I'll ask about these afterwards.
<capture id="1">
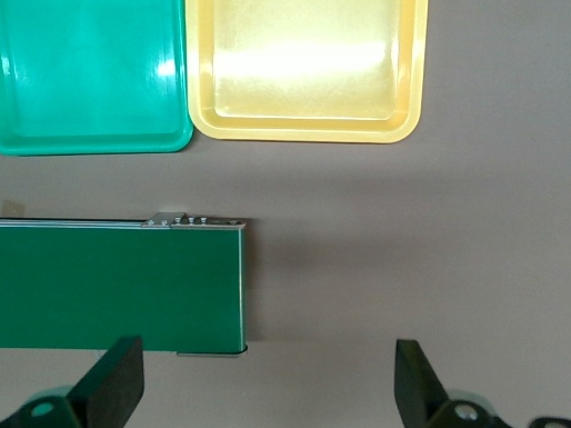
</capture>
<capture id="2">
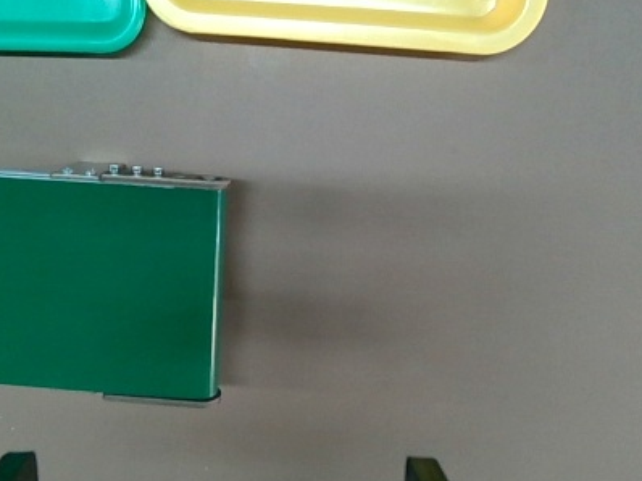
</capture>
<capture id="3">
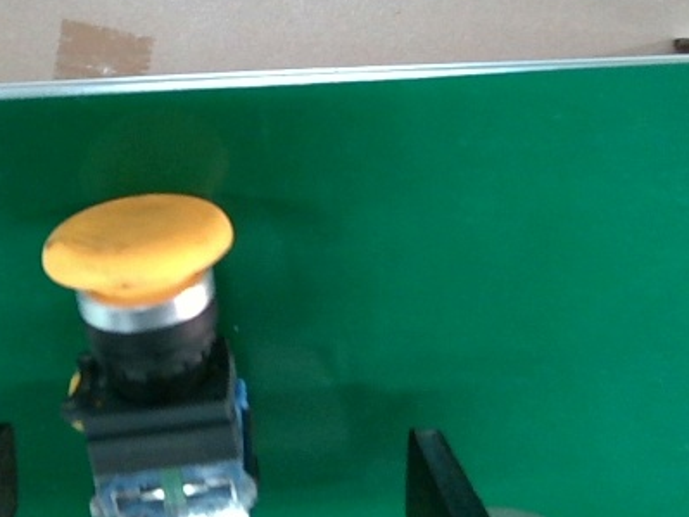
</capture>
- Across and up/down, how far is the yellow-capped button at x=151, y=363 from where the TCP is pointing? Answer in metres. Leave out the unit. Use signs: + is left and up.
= 0.013, 0.028
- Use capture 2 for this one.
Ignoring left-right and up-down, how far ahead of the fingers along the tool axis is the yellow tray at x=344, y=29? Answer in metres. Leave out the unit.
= 0.270
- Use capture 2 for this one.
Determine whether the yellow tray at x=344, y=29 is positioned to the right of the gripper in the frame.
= Yes.
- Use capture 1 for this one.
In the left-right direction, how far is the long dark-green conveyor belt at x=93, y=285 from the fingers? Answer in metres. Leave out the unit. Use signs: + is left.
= 0.225
